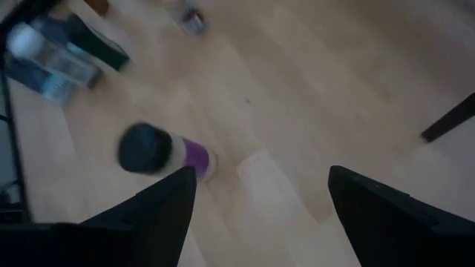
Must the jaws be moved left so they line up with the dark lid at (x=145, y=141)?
yes

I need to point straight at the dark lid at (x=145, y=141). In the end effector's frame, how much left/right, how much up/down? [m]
left 0.088 / down 0.020

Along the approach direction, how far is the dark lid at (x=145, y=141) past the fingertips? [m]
0.088

